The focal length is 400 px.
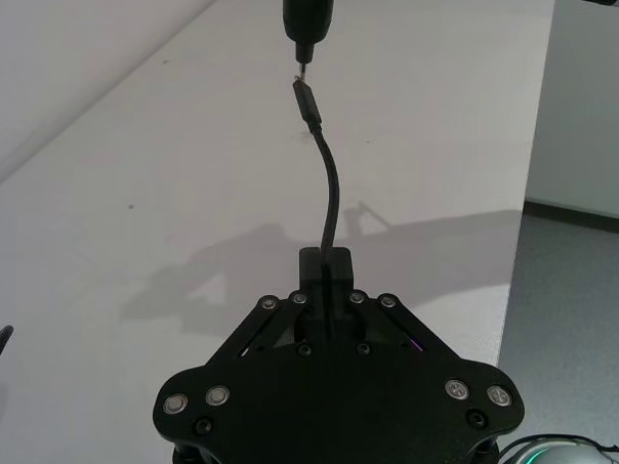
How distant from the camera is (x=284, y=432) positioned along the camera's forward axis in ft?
0.31

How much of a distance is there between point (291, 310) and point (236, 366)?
0.04m

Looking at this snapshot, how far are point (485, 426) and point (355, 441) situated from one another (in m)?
0.03

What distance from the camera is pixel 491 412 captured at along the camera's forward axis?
10.1cm

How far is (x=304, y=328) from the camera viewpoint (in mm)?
150

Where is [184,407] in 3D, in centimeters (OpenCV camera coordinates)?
(-3.2, 4.5, 10.3)

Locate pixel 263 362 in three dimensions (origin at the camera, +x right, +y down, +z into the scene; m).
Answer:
(-0.013, 0.037, 0.115)

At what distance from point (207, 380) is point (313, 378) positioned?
2.9 centimetres

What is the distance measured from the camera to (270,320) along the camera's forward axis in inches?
5.85

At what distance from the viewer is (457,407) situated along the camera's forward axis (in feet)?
0.33

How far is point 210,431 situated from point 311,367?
3.1 centimetres

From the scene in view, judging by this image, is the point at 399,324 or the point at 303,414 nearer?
the point at 303,414

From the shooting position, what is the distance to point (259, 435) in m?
0.10

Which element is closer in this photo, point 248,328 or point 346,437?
point 346,437

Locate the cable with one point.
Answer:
(332, 188)

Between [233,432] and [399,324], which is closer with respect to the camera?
[233,432]

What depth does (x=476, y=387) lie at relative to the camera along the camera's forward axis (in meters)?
0.11

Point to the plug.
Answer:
(306,102)

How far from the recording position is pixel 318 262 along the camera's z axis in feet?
0.56
